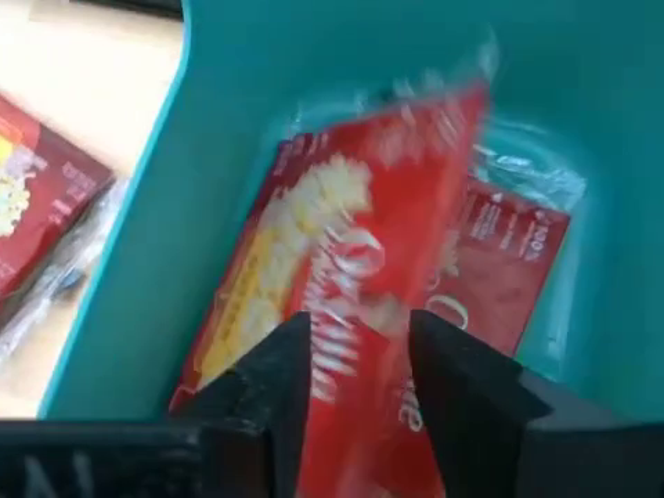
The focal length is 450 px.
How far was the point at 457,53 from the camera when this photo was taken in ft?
0.594

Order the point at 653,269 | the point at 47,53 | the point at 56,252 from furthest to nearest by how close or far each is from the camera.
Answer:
1. the point at 47,53
2. the point at 56,252
3. the point at 653,269

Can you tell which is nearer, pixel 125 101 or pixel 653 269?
pixel 653 269

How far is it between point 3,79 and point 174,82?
0.537ft

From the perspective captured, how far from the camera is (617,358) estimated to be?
161mm

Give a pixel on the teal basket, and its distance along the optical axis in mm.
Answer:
(133, 277), 135 mm

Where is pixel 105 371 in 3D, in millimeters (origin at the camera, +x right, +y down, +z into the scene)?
(-69, 37, 132)

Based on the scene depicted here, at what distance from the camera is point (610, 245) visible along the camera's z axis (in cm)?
17.8

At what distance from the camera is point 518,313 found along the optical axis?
6.95 inches

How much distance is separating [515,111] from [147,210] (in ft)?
0.513

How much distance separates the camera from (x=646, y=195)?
165 mm

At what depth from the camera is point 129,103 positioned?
0.220m

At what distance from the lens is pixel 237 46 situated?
0.158m

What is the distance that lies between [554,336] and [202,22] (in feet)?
0.569

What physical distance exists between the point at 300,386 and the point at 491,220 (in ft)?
0.427

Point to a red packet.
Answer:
[340,277]

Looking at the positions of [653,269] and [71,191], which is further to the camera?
[71,191]

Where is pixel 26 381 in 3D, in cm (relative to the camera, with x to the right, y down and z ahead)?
(-13.6, 5.9, 19.2)

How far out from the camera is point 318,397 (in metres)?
0.147
